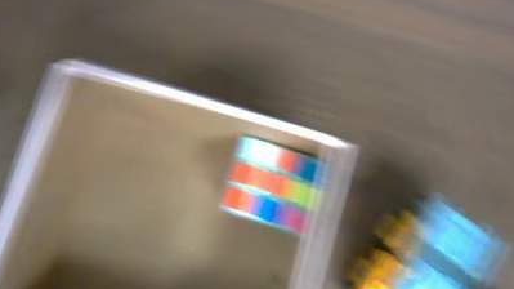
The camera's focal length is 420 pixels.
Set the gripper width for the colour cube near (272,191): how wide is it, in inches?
About 2.6in across.
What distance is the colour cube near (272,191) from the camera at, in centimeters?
About 30.4cm.
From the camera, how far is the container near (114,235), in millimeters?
It's roughly 351mm from the lens.
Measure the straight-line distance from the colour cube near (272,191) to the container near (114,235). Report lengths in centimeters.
I'd say 14.5cm.
